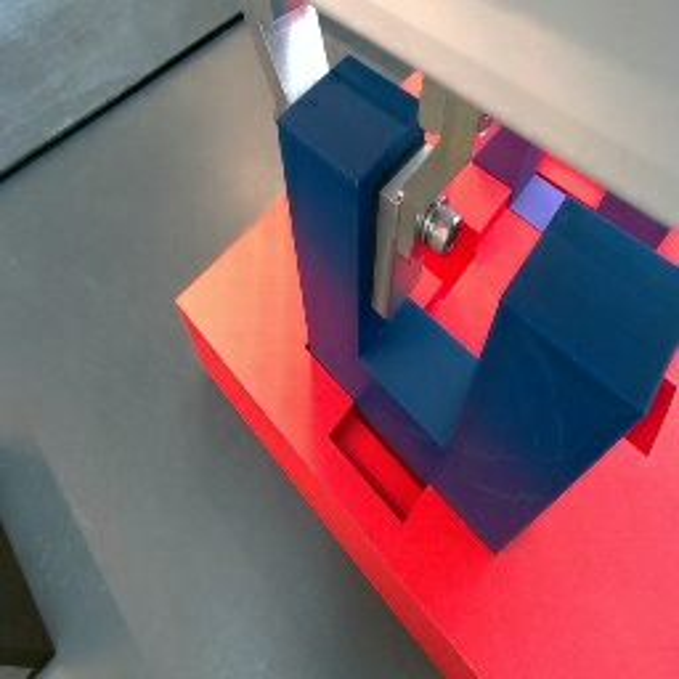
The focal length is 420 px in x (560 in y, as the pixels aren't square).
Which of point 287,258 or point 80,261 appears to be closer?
point 287,258

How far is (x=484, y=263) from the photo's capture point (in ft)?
0.741

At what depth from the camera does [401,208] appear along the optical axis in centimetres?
11.4

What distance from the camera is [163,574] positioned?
20.6 centimetres

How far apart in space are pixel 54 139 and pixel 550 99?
0.397m

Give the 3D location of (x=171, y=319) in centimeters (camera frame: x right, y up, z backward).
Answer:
(-10.5, 1.0, -26.9)

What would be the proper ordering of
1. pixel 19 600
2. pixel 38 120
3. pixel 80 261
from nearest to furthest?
1. pixel 19 600
2. pixel 80 261
3. pixel 38 120

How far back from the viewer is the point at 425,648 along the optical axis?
0.183 metres

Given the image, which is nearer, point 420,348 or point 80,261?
point 420,348

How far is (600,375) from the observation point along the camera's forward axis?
3.36 inches

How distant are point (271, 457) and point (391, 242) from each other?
0.455ft

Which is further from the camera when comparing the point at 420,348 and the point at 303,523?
the point at 303,523

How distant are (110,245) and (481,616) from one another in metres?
0.289

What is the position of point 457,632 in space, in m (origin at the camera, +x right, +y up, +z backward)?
(0.045, -0.078, -0.146)

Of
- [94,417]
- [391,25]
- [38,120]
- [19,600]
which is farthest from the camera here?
[38,120]

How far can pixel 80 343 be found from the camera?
0.263 metres

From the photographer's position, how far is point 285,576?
0.205 metres

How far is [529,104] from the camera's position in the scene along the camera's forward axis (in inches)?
2.58

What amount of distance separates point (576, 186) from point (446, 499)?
17.8cm

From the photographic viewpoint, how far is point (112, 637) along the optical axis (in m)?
0.195

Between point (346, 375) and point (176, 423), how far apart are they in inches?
4.61

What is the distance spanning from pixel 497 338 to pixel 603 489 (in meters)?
0.104

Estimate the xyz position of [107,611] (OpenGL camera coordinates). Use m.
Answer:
(-0.110, -0.100, -0.200)
